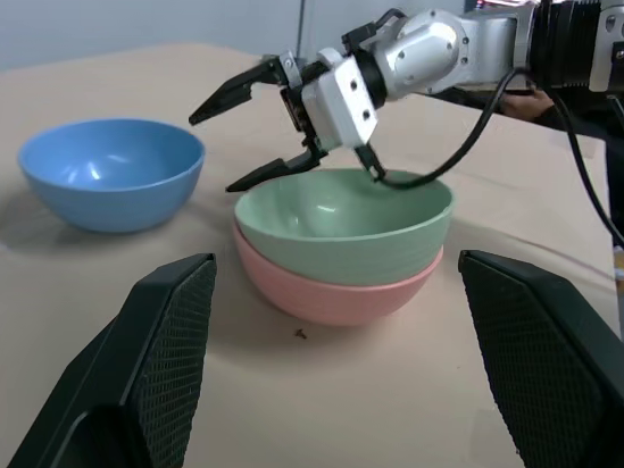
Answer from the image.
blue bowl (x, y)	x=111, y=173
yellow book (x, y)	not in the image
